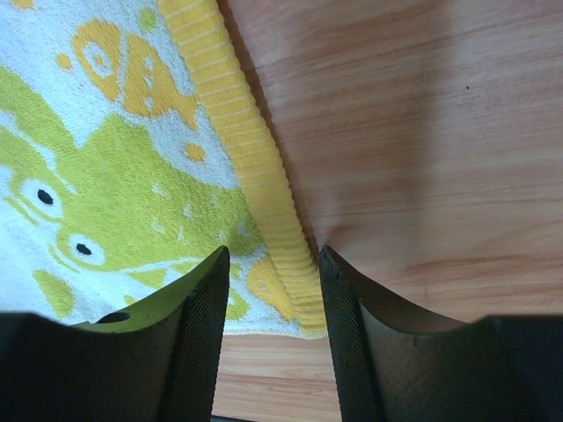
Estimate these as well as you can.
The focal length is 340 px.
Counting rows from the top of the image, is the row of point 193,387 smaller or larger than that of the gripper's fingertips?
larger

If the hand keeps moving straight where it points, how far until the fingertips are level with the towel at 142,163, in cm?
2.6 centimetres

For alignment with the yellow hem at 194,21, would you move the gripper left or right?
left

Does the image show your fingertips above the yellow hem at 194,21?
no

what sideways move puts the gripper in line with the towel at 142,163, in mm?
left by 56 millimetres

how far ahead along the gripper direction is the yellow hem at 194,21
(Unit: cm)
3.1 centimetres

